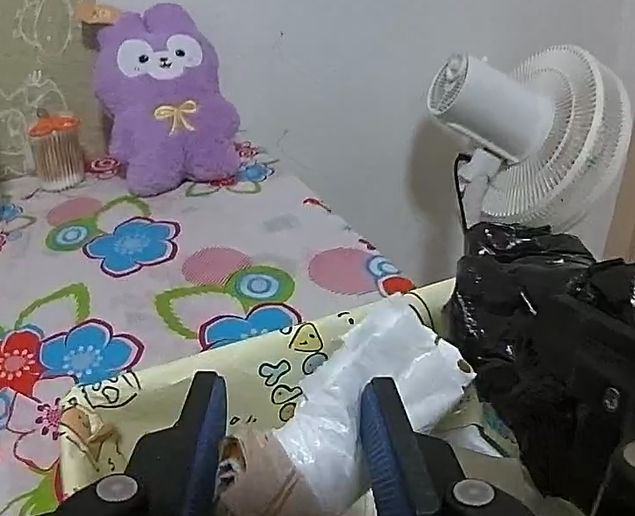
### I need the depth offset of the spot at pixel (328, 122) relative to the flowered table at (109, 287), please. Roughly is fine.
361 mm

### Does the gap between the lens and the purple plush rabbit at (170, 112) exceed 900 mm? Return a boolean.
false

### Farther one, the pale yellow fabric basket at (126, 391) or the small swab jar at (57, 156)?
the small swab jar

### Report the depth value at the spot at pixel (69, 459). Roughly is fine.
138 mm

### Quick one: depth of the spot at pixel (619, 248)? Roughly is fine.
1143 mm

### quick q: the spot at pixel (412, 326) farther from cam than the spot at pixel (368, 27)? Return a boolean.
false

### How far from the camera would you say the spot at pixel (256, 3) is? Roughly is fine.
614 mm

